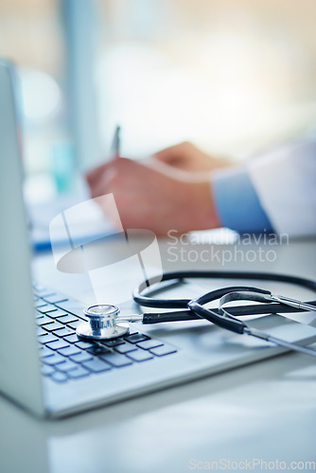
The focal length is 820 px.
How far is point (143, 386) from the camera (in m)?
0.638
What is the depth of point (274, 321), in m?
0.742
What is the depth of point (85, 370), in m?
0.652
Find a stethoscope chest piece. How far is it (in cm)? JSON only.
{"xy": [101, 324], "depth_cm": 70.0}
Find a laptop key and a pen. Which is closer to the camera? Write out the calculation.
Laptop key: pixel (115, 359), depth ≈ 66.7 cm
Pen: pixel (115, 144), depth ≈ 103.1 cm
Depths: 66.7 < 103.1
Closer to the camera: laptop key
